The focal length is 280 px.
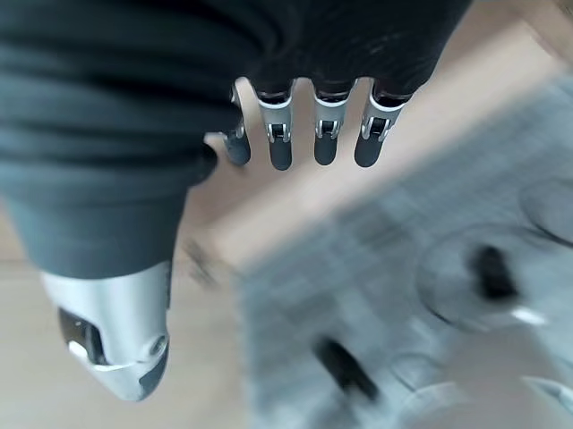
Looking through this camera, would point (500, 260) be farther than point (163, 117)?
Yes

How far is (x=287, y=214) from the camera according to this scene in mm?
672

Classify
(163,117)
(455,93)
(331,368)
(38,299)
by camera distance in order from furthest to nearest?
(331,368), (455,93), (38,299), (163,117)

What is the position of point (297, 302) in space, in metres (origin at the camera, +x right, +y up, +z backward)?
(0.063, -0.187, -0.712)

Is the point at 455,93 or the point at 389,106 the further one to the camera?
the point at 455,93

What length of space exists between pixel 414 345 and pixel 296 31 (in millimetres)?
682

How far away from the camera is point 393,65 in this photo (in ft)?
0.245

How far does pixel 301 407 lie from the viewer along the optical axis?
68.3 centimetres

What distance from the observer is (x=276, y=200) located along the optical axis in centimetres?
68.4

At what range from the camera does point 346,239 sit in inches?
26.85

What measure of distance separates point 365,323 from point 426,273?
6.72 inches

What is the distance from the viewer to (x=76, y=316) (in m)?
0.075

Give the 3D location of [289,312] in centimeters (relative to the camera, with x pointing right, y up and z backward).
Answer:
(4.3, -21.4, -71.9)

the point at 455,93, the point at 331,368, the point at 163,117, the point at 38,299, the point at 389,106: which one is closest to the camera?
the point at 163,117

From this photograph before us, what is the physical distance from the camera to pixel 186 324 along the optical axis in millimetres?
575

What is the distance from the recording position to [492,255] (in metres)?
0.566

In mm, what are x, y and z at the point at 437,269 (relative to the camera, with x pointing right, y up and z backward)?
(348, -87, -601)

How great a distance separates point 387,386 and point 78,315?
0.695 metres

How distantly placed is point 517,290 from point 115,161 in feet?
2.338

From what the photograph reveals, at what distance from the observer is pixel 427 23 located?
0.061m

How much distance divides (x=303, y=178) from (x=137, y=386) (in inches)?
23.59

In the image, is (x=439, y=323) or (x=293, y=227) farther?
(x=293, y=227)

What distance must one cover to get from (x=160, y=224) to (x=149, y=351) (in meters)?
0.051
